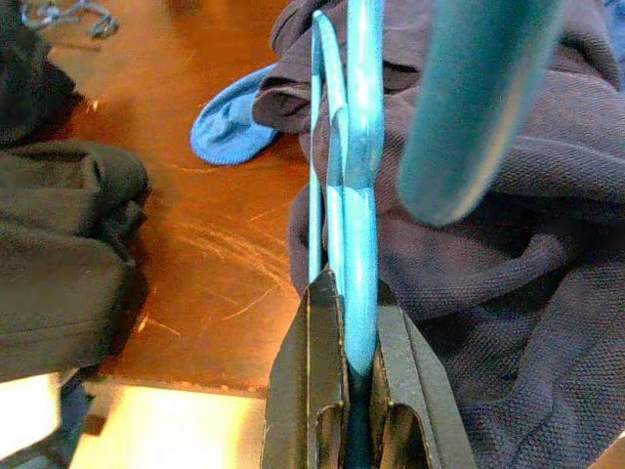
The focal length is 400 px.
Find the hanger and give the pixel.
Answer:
(359,194)

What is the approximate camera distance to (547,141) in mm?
131

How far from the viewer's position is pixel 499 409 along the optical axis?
0.118 metres

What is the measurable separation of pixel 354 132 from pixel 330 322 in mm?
38

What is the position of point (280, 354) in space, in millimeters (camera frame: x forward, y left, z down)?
(76, 5, 24)

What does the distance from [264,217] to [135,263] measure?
0.086 meters

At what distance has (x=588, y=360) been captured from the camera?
0.120m

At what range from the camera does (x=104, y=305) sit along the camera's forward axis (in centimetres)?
21.6

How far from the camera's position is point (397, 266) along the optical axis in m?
0.157

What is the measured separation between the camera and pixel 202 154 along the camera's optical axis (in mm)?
305

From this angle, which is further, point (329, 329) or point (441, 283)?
point (441, 283)

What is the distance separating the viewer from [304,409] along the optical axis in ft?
0.208

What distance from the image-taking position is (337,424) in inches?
2.53

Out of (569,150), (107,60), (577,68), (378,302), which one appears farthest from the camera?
(107,60)

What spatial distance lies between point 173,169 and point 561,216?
0.270 metres

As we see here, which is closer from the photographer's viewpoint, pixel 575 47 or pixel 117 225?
pixel 575 47

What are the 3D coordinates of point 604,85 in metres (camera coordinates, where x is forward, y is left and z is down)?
(0.153, -0.117, -0.056)

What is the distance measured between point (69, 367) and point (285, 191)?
0.509 ft
